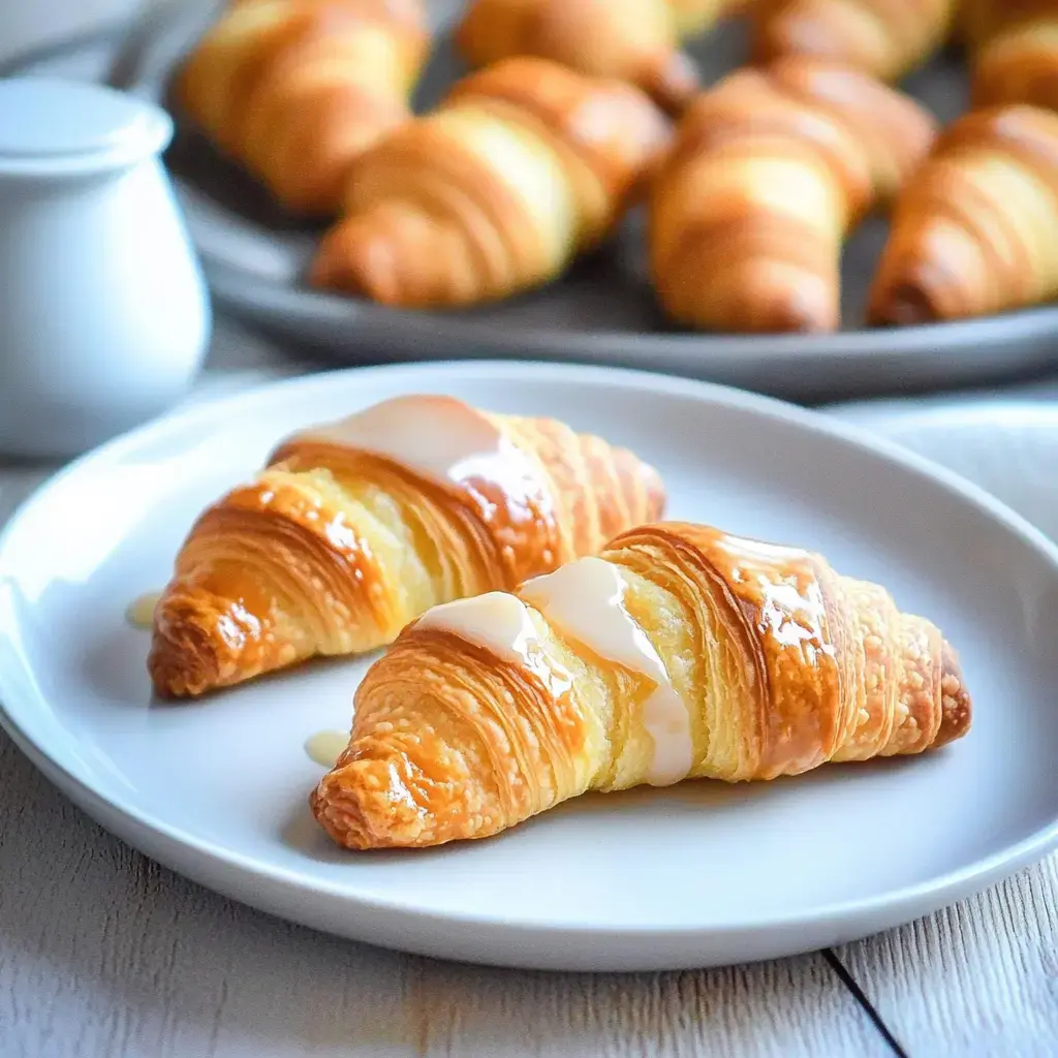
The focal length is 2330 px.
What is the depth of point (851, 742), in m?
0.46
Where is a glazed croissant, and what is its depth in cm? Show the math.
Pixel: (633, 687)
Opposite edges: (316, 787), (935, 628)
Apparent span = sqrt((935 - 316)^2 + (787 - 628)^2) = 639 px
Physical span ≈ 12.3 cm
Depth = focal length * physical span / apparent span = 2330 * 12.3 / 639 = 44.8 cm
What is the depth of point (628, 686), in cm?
45.0
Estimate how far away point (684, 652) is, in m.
0.45
